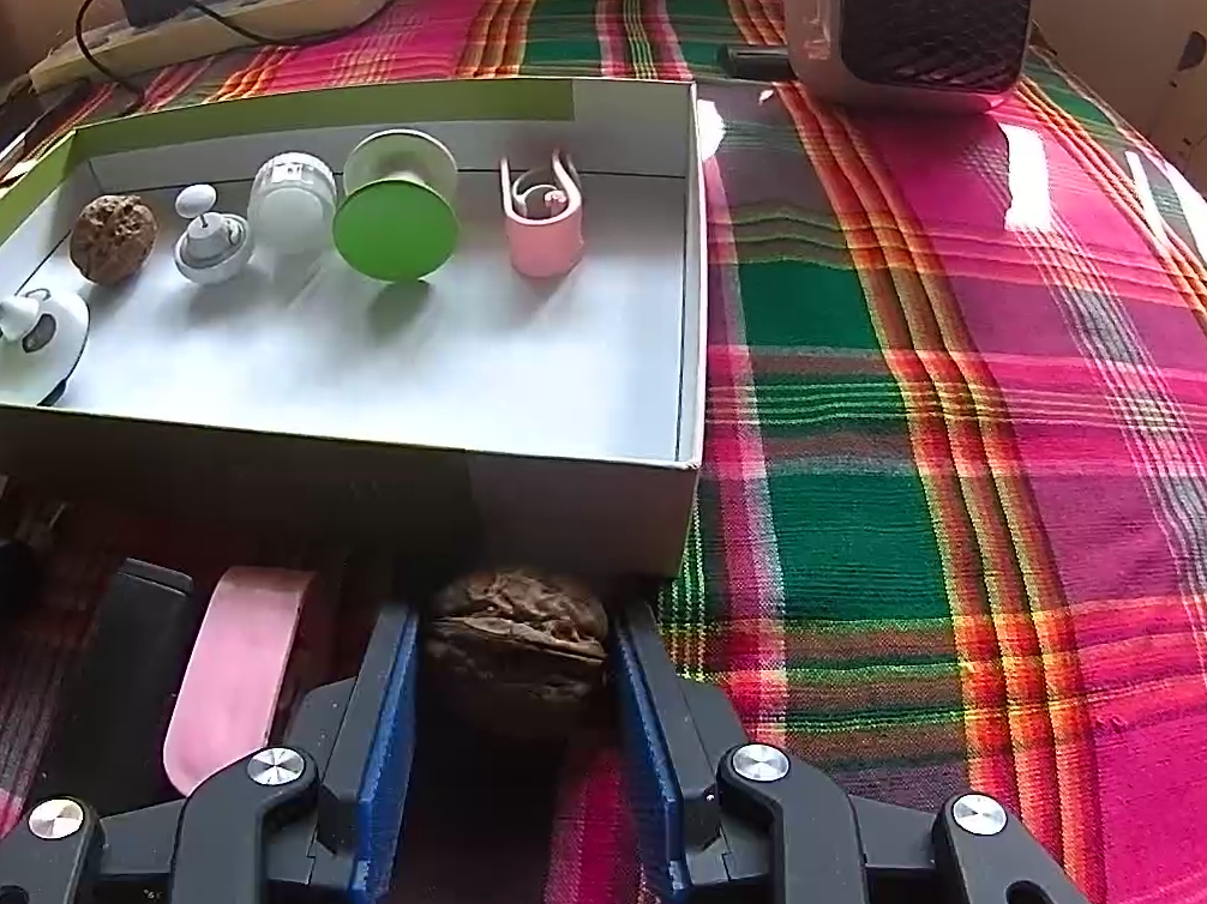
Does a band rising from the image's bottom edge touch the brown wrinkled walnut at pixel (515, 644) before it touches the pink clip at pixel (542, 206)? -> yes
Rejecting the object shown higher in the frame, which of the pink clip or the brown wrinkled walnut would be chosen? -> the brown wrinkled walnut
